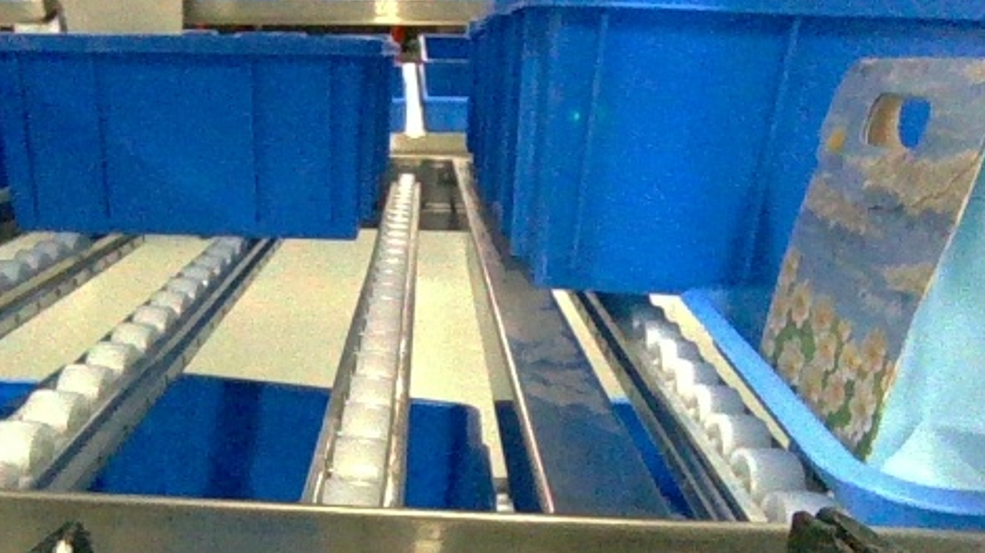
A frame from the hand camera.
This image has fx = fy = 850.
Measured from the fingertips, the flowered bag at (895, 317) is 10.1 in away.
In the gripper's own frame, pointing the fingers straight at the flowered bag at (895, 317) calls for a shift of 6.7 in right and 2.6 in down.
